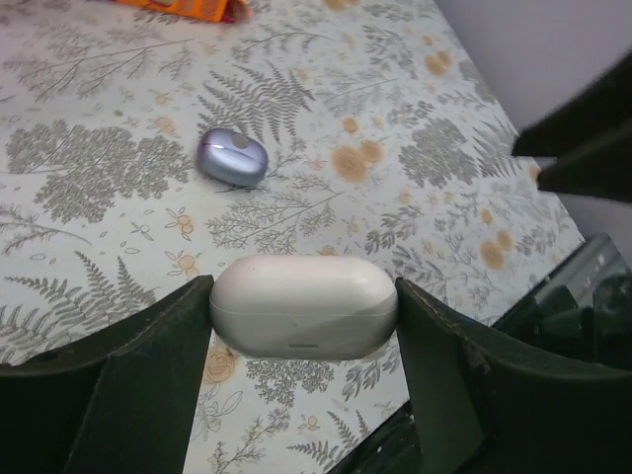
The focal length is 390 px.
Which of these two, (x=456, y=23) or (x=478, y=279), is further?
(x=456, y=23)

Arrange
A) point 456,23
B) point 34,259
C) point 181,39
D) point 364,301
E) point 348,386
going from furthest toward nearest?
point 456,23 → point 181,39 → point 348,386 → point 34,259 → point 364,301

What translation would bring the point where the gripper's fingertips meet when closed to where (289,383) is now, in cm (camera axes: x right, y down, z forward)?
(-1.3, 9.7, 16.3)

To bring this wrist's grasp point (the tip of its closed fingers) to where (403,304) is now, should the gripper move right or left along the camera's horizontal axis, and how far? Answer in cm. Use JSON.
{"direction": "right", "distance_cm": 3.4}

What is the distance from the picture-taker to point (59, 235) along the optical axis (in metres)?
0.275

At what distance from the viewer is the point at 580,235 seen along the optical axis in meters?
0.606

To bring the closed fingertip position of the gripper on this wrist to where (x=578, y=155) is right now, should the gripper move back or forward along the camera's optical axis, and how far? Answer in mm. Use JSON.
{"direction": "forward", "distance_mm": 35}

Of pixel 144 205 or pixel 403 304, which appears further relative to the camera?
pixel 144 205

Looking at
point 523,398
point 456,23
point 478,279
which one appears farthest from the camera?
point 456,23

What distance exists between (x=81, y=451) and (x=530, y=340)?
50.3cm

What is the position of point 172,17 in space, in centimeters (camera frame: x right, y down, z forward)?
(-13.9, -22.9, 39.3)

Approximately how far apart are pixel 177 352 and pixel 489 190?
1.732 ft

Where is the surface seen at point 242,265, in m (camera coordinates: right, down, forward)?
(-0.023, 0.008, 0.133)

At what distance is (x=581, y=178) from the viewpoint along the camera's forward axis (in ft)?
0.618

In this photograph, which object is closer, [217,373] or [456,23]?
[217,373]

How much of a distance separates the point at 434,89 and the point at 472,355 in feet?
1.858

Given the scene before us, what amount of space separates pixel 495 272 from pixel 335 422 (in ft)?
0.940

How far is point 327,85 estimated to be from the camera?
46.2 cm

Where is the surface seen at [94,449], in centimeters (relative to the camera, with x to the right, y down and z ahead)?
(-3.8, 3.7, 6.8)

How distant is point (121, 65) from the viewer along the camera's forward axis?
1.139ft

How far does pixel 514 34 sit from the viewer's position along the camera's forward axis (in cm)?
62.5

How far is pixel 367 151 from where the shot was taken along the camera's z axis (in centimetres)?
45.2

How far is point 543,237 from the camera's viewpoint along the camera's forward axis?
558 millimetres

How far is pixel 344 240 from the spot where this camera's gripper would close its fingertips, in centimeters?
24.4

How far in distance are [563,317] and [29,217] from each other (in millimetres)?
530

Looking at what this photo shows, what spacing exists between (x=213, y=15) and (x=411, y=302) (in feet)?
1.324

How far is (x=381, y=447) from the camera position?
1.085 ft
